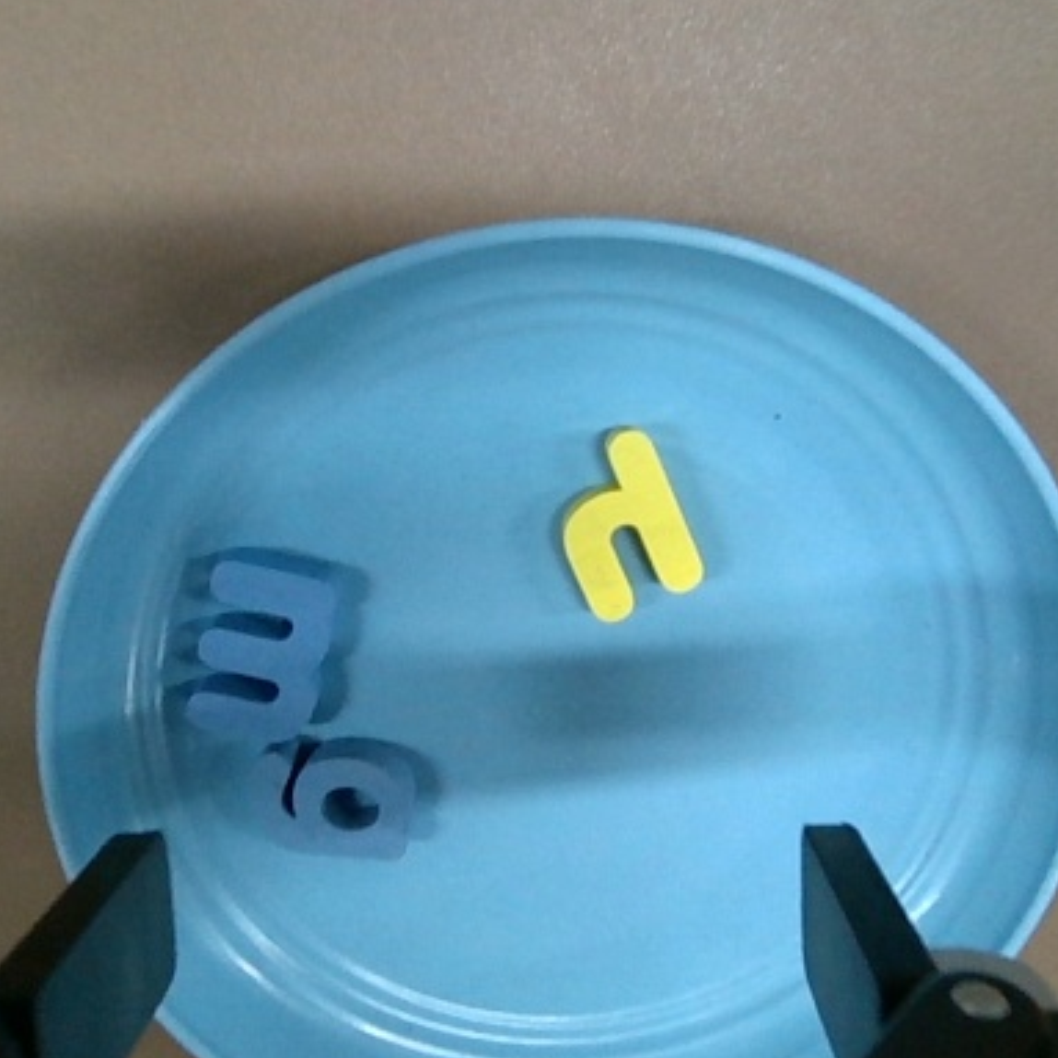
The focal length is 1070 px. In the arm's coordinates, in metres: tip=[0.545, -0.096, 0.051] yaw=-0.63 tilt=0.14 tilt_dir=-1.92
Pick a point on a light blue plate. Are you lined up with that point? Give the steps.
Light blue plate: pixel (879, 661)
Going straight down, the gripper lands at: (491, 679)
Error right in the picture ~ 0.079 m
Error up in the picture ~ 0.002 m
Picture right, in the arm's axes = (cos(yaw), sin(yaw)) = (cos(-0.63), sin(-0.63)) = (0.808, -0.589)
Picture up, in the arm's axes = (-sin(yaw), cos(yaw)) = (0.589, 0.808)
Move = error right * picture right + error up * picture up = 0.079 * (0.808, -0.589) + 0.002 * (0.589, 0.808) = (0.065, -0.045) m
New position = tip + move = (0.545, -0.096) + (0.065, -0.045) = (0.610, -0.141) m
Distance to move = sqrt(0.065**2 + (-0.045)**2) = 0.079 m
Lined up (within 0.02 m)? 0.079 >= 0.02, so no
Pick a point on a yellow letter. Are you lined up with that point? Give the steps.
Yellow letter: pixel (642, 504)
Going straight down, the gripper lands at: (491, 679)
Error right in the picture ~ 0.030 m
Error up in the picture ~ 0.039 m
Picture right, in the arm's axes = (cos(yaw), sin(yaw)) = (cos(-0.63), sin(-0.63)) = (0.808, -0.589)
Picture up, in the arm's axes = (-sin(yaw), cos(yaw)) = (0.589, 0.808)
Move = error right * picture right + error up * picture up = 0.030 * (0.808, -0.589) + 0.039 * (0.589, 0.808) = (0.047, 0.014) m
New position = tip + move = (0.545, -0.096) + (0.047, 0.014) = (0.592, -0.082) m
Distance to move = sqrt(0.047**2 + 0.014**2) = 0.049 m
Lined up (within 0.02 m)? 0.049 >= 0.02, so no
